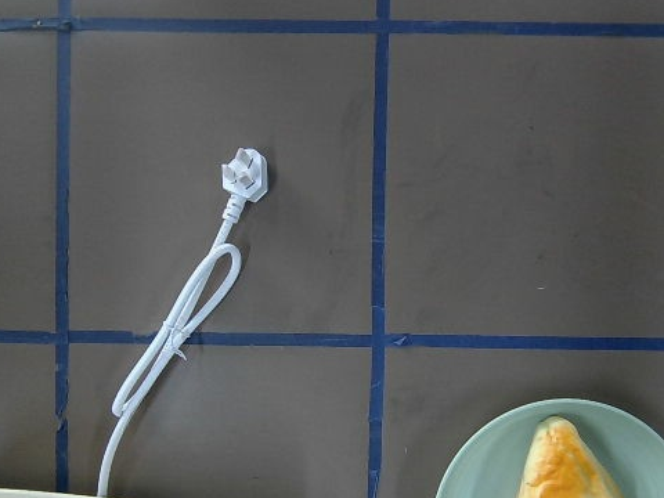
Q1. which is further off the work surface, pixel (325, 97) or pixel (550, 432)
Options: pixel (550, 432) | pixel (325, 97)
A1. pixel (550, 432)

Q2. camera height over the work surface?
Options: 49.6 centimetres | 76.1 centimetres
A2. 49.6 centimetres

